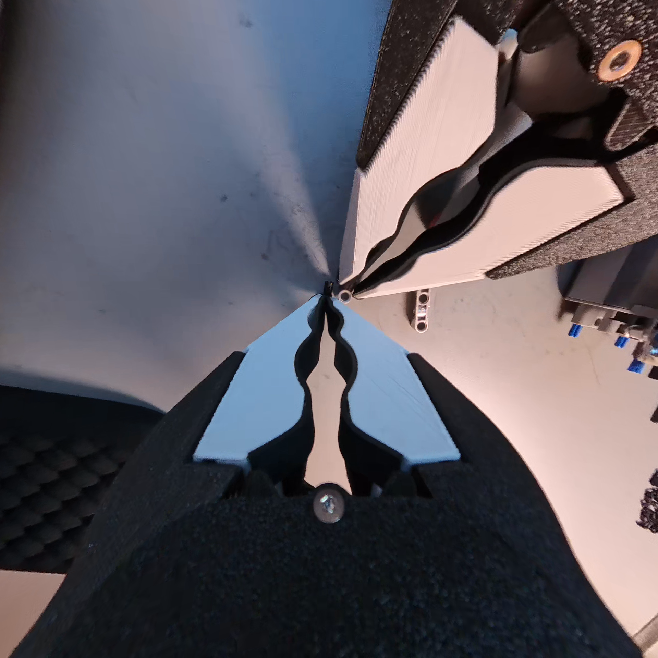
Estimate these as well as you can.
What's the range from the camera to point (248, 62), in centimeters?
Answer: Around 12.5 cm.
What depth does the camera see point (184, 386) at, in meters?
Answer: About 0.169 m.
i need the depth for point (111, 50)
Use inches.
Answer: I'd estimate 4.8 in.
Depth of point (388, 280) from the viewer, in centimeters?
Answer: Close to 12.2 cm.
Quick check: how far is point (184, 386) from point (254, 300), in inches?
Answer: About 2.8 in, straight-line.
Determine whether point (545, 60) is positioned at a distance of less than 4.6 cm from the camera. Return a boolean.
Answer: false
